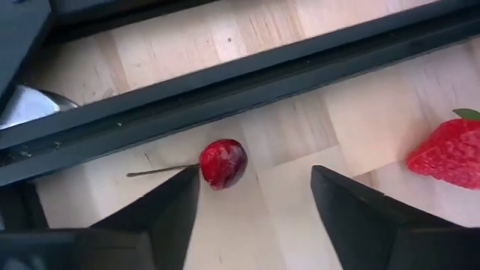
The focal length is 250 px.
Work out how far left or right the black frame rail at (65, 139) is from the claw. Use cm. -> left: 7.8
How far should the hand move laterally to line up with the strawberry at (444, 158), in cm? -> right: 8.1
